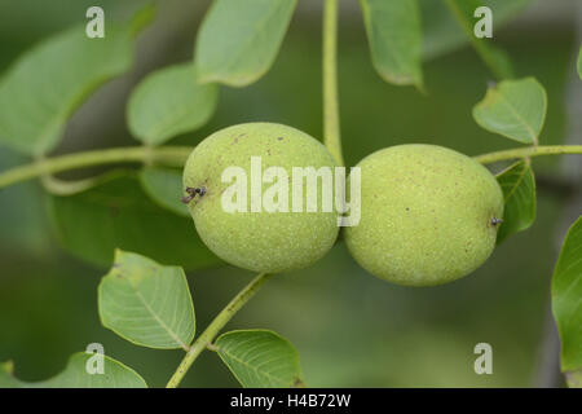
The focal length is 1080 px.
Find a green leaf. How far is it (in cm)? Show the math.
Pixel: (126, 225)
Edge pixels: (49, 206), (220, 261)
Apparent size = √((220 - 49)² + (261 - 206)²) = 180 px
Physical size ≈ 6.5 cm
Distance from the camera = focal length × physical size / apparent size = 1080 × 6.5 / 180 = 39.0 cm
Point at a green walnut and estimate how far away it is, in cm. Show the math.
Pixel: (424, 215)
Edge pixels: (345, 236), (502, 194)
Apparent size = √((502 - 345)² + (236 - 194)²) = 163 px
Physical size ≈ 4.6 cm
Distance from the camera = focal length × physical size / apparent size = 1080 × 4.6 / 163 = 30.5 cm
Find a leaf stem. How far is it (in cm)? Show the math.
Pixel: (216, 327)
Edge pixels: (166, 387), (264, 273)
Apparent size = √((264 - 166)² + (387 - 273)²) = 150 px
Physical size ≈ 4.3 cm
Distance from the camera = focal length × physical size / apparent size = 1080 × 4.3 / 150 = 31.0 cm
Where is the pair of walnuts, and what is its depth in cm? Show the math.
Pixel: (393, 221)
Edge pixels: (184, 188), (499, 221)
Apparent size = √((499 - 184)² + (221 - 188)²) = 317 px
Physical size ≈ 8.9 cm
Distance from the camera = focal length × physical size / apparent size = 1080 × 8.9 / 317 = 30.3 cm
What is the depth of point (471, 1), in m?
0.360
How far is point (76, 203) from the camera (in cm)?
39.4
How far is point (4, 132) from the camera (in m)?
0.412
